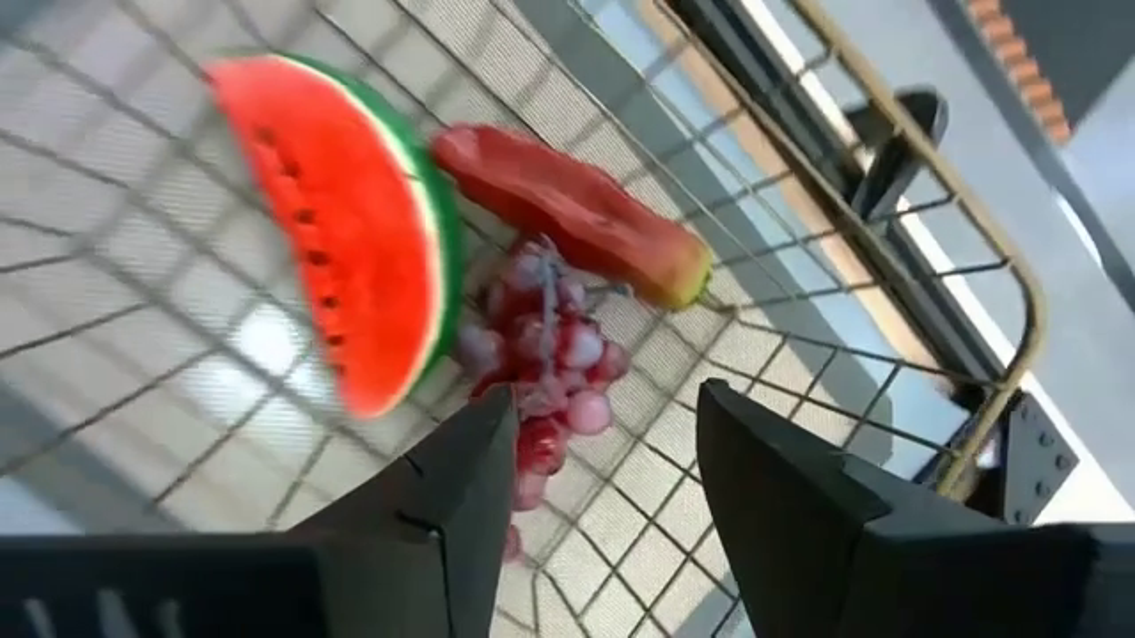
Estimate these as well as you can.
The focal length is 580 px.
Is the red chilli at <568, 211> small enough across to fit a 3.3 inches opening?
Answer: yes
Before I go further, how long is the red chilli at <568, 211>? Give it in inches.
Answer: 4.9 inches
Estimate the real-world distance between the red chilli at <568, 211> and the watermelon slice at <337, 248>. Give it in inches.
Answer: 3.6 inches
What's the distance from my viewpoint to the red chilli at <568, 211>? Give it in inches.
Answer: 9.2 inches
